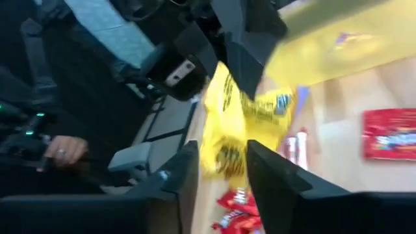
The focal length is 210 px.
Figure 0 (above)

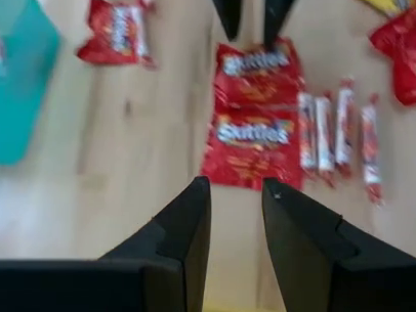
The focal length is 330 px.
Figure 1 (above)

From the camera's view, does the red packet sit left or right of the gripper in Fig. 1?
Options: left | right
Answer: left
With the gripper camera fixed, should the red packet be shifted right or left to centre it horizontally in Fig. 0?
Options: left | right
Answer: left
